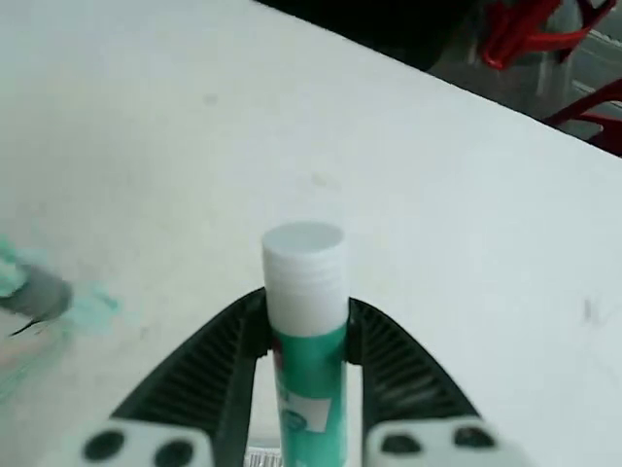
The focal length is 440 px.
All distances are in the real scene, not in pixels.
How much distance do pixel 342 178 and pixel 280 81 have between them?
0.342 ft

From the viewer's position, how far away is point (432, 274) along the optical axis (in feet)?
1.24

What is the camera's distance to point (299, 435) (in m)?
0.14

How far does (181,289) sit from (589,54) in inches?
67.37

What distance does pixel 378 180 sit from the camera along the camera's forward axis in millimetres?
388

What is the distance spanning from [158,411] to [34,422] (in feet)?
0.88

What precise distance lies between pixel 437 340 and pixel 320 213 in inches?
5.62

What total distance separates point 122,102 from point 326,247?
12.18 inches

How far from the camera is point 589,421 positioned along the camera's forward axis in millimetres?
374

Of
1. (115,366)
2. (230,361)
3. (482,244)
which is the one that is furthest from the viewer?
(482,244)

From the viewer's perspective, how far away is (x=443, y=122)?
418mm

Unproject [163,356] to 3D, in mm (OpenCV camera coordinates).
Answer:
(-113, 87, 314)

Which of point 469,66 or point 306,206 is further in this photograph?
point 469,66

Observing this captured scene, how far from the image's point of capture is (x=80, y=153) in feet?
1.11

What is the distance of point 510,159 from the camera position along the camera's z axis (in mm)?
425

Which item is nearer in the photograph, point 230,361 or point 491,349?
point 230,361

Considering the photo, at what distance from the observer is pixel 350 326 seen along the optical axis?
12.9cm

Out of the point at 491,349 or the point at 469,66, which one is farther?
the point at 469,66

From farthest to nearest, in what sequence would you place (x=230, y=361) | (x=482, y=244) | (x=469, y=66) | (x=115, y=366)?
(x=469, y=66)
(x=482, y=244)
(x=115, y=366)
(x=230, y=361)

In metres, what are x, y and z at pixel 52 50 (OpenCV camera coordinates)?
(-0.218, -0.149, 0.354)

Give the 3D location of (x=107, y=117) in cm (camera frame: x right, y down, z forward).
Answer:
(-17.0, -9.3, 35.0)

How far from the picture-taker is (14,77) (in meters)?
0.34

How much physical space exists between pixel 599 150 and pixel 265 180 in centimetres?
34.4
